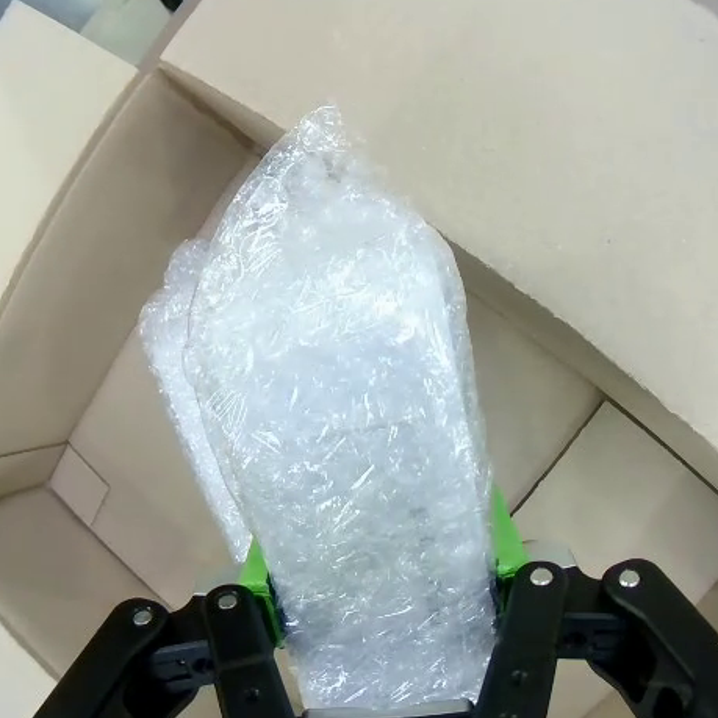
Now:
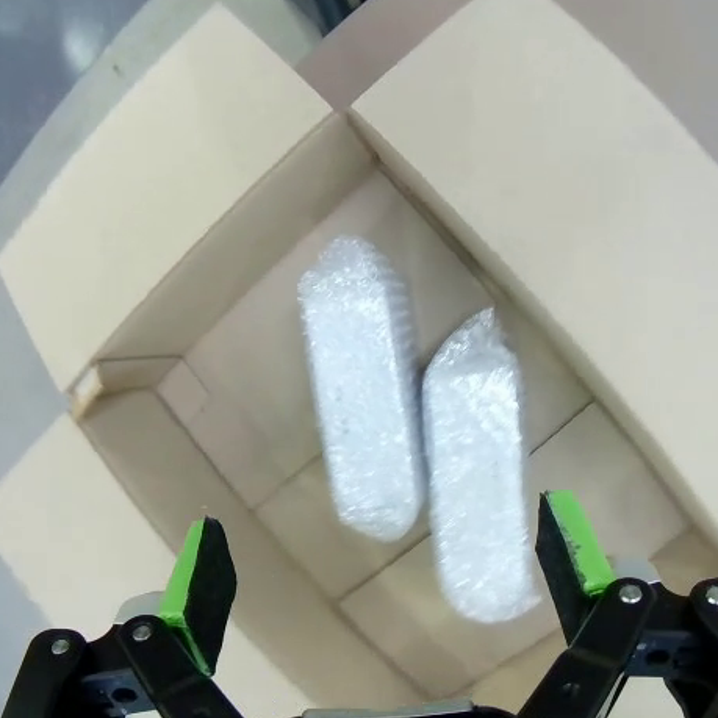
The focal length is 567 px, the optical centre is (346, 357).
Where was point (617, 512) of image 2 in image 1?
[661, 540]
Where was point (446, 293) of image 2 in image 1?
hidden
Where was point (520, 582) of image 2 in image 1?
hidden
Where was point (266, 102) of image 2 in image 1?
[62, 88]
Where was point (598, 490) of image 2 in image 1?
[630, 517]
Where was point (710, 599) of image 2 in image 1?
on the gripper
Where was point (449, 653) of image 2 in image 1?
out of view
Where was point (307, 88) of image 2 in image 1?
[106, 54]
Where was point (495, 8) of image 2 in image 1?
out of view
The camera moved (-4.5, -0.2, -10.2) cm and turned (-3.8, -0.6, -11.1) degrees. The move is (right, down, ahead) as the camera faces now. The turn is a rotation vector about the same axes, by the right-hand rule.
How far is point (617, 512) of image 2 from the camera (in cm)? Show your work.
In image 1: (661, 540)
Lens distortion: too large to triangulate
Depth: about 35.2 cm
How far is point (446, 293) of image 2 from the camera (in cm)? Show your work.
In image 1: hidden, so can't triangulate
Depth: about 37.0 cm
